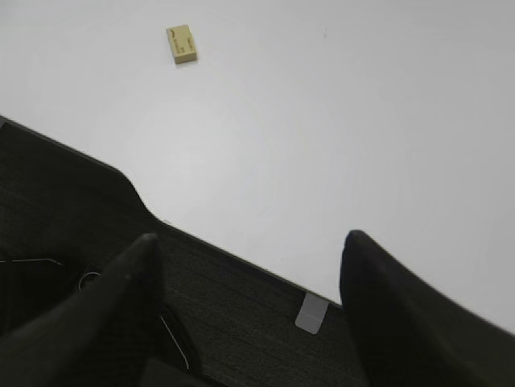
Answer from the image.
How far forward along the gripper's axis does the small yellow eraser sit relative to the gripper's fingertips?
A: 410 mm
B: 189 mm
C: 278 mm
-> C
Sideways, where's the small yellow eraser compared to the fingertips?
A: left: 61 mm
B: right: 61 mm
-> A
